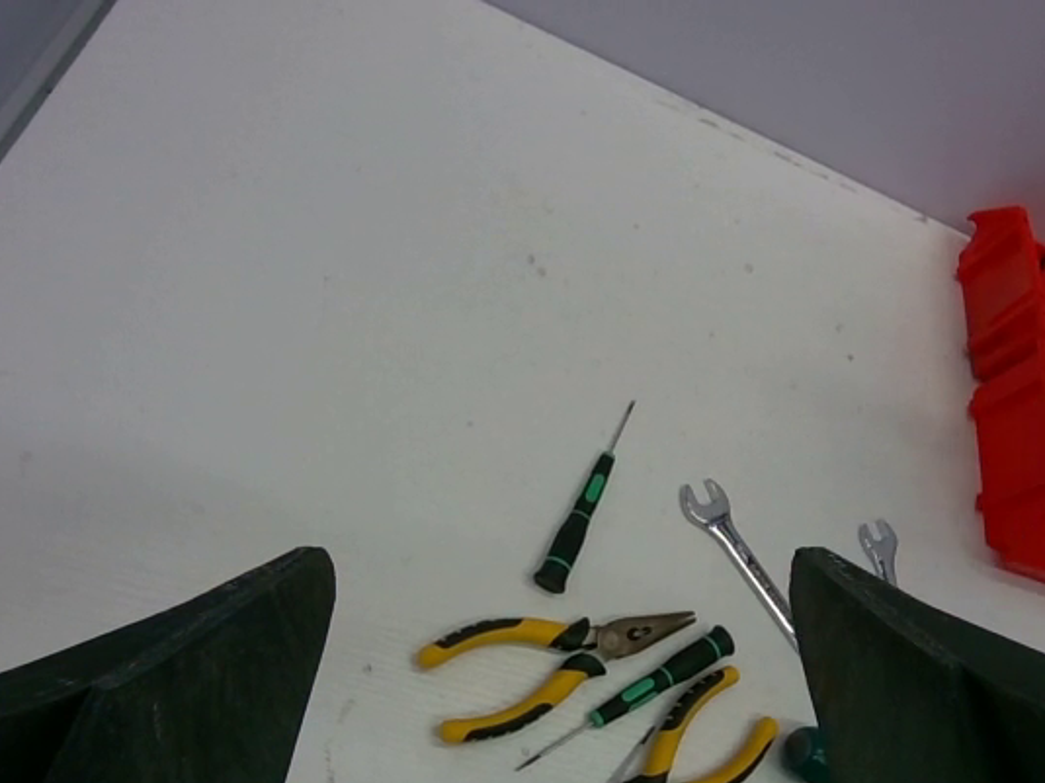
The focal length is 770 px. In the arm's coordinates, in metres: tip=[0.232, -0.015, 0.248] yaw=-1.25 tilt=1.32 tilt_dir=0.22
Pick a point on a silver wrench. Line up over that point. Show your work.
Silver wrench: pixel (711, 516)
Spot straight below the gripper: (384, 715)
Offset right in the picture ~ 0.193 m
Offset up in the picture ~ 0.131 m
Picture right, in the arm's axes = (cos(yaw), sin(yaw)) = (cos(-1.25), sin(-1.25)) = (0.315, -0.949)
Picture up, in the arm's axes = (-sin(yaw), cos(yaw)) = (0.949, 0.315)
Move = offset right * picture right + offset up * picture up = 0.193 * (0.315, -0.949) + 0.131 * (0.949, 0.315) = (0.185, -0.142) m
New position = tip + move = (0.232, -0.015) + (0.185, -0.142) = (0.417, -0.157) m
Length of the move = sqrt(0.185**2 + (-0.142)**2) = 0.233 m
Lined up to begin with (within 0.02 m)? 0.233 >= 0.02, so no
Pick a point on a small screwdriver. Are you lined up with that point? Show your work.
Small screwdriver: pixel (711, 645)
Spot straight below the gripper: (384, 715)
Offset right in the picture ~ 0.181 m
Offset up in the picture ~ 0.045 m
Picture right, in the arm's axes = (cos(yaw), sin(yaw)) = (cos(-1.25), sin(-1.25)) = (0.315, -0.949)
Picture up, in the arm's axes = (-sin(yaw), cos(yaw)) = (0.949, 0.315)
Move = offset right * picture right + offset up * picture up = 0.181 * (0.315, -0.949) + 0.045 * (0.949, 0.315) = (0.100, -0.158) m
New position = tip + move = (0.232, -0.015) + (0.100, -0.158) = (0.332, -0.173) m
Length of the move = sqrt(0.100**2 + (-0.158)**2) = 0.187 m
Lined up (within 0.02 m)? 0.187 >= 0.02, so no
